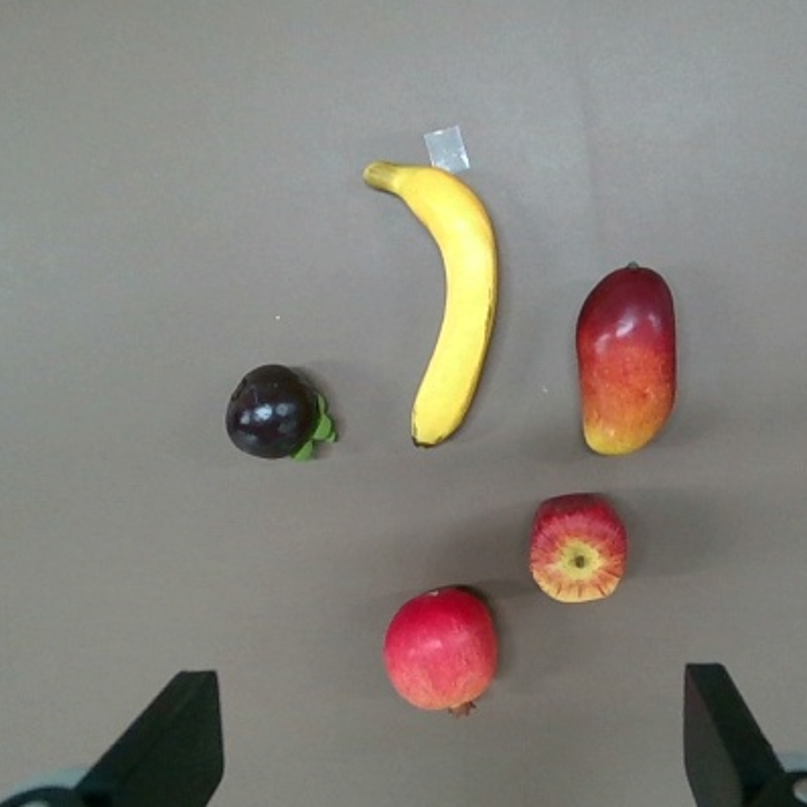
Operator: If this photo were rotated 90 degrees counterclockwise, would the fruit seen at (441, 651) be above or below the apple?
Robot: below
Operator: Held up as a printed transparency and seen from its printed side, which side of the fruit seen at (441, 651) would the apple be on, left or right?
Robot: right
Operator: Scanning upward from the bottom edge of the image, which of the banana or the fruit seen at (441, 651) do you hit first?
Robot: the fruit
